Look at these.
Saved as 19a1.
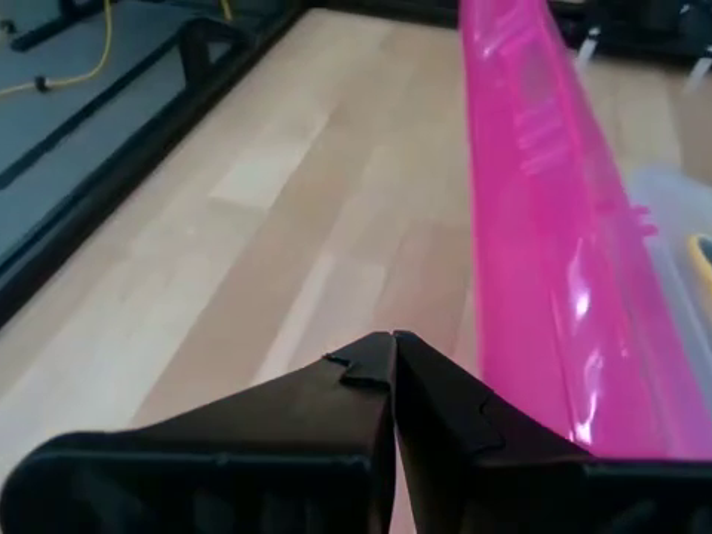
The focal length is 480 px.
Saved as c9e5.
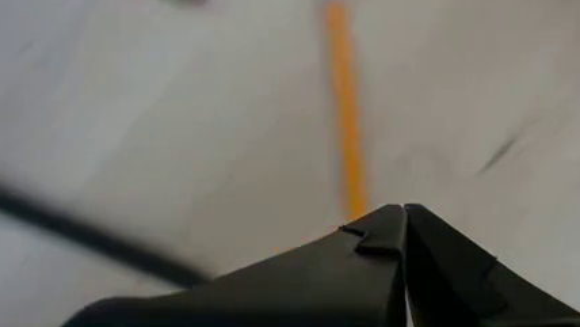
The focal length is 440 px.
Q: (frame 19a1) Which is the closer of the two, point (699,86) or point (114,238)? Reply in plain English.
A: Weighing point (699,86) against point (114,238) for camera distance, the nearer is point (114,238).
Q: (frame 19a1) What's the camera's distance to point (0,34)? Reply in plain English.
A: Point (0,34) lies at roughly 2.424 m from the camera.
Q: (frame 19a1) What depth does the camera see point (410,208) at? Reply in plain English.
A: Along the camera's viewing axis, point (410,208) is 0.341 m out.
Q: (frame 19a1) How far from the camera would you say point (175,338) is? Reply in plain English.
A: In camera coordinates, point (175,338) has a depth of 0.260 m.
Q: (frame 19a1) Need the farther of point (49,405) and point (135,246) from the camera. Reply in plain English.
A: Of point (49,405) and point (135,246), the one farther from the camera is point (135,246).
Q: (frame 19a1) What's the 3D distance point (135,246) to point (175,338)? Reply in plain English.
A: The distance of point (135,246) from point (175,338) is about 0.081 m.
